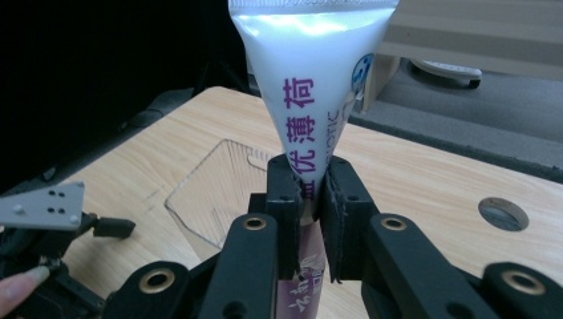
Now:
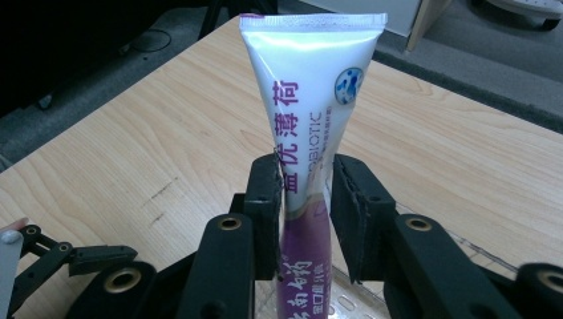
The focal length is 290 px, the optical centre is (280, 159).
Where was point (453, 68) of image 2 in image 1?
[402, 121]
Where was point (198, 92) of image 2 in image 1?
[180, 136]
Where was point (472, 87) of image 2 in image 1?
[419, 135]
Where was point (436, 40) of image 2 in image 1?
[386, 101]
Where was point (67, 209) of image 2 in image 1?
[89, 209]
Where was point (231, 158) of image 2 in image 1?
[200, 172]
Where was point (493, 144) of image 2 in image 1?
[369, 150]
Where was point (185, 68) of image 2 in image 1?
[172, 123]
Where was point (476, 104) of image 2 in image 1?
[362, 129]
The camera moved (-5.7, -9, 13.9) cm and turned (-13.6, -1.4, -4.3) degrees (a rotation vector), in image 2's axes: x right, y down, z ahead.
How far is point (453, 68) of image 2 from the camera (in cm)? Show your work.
Match in image 1: (402, 121)
Lens distortion: small
With the camera's turn undone = (402, 121) rotated by (13.6, 1.4, 4.3) degrees = (423, 57)
Shift in x = 423 - 453 = -30 px
Pixels from centre = 423 - 280 = 143 px
Depth = (focal length * move right - pixels from centre * move ahead) / shift = (290 * (-5.7) - 143 * 13.9) / (-30) = (-1653 - 1987.7) / (-30) = -3640.7 / (-30) = 121.4 cm
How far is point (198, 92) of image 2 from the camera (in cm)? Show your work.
Match in image 1: (180, 136)
Lens distortion: small
With the camera's turn undone = (180, 136) rotated by (13.6, 1.4, 4.3) degrees = (188, 57)
Shift in y = 57 - 92 = -35 px
Pixels from centre = 57 - 159 = -102 px
Depth = (focal length * move down - pixels from centre * move ahead) / shift = (290 * (-9) - (-102) * 13.9) / (-35) = (-2610 - (-1417.8)) / (-35) = -1192.2 / (-35) = 34.1 cm
